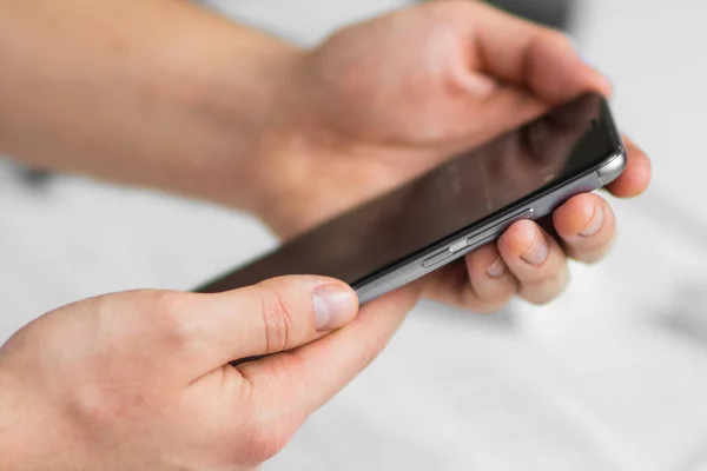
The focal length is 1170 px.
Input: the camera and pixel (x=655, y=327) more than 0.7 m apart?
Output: no
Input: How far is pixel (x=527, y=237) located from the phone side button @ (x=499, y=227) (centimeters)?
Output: 0.8 cm
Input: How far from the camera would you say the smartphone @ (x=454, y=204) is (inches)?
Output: 13.8 in
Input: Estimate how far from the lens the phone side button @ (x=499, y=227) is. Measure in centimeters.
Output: 32.2 cm
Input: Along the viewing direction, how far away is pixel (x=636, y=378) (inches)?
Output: 15.7 in
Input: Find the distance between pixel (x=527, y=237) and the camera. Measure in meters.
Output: 0.322 m
